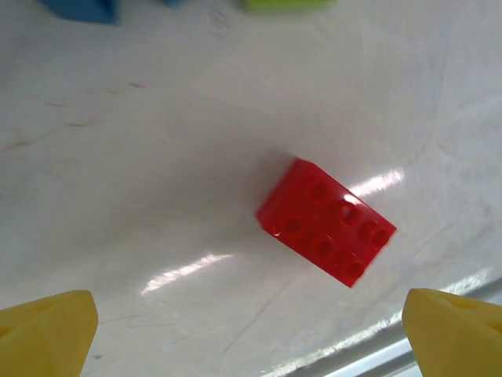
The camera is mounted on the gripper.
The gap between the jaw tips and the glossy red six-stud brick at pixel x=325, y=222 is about 1.7 inches.
